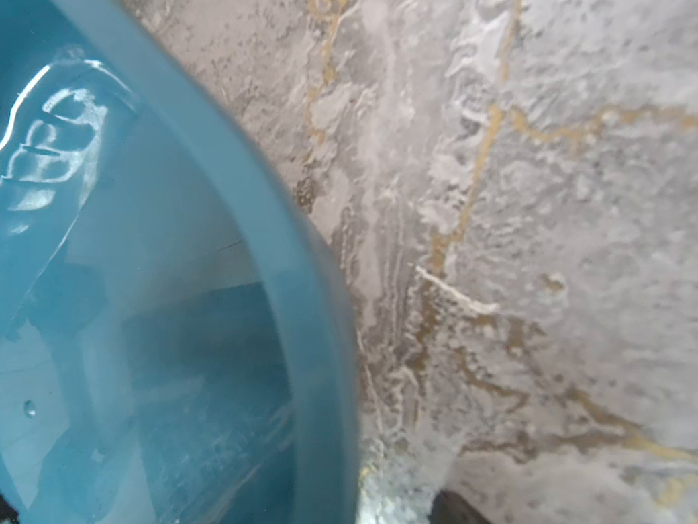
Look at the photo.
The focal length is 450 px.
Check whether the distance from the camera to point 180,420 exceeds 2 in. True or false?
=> true
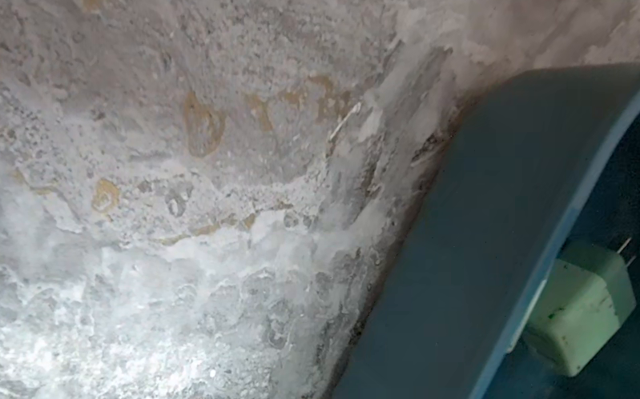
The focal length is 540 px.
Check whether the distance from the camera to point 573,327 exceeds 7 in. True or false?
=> true
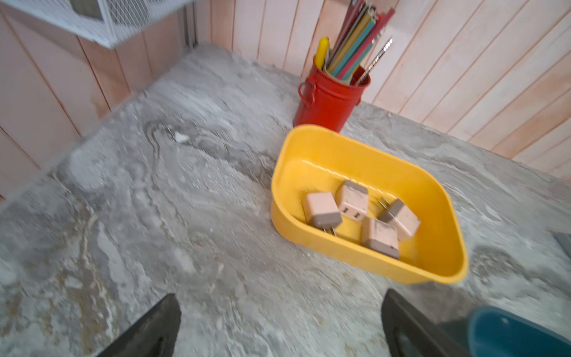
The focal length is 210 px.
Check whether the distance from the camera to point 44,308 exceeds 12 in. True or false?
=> false
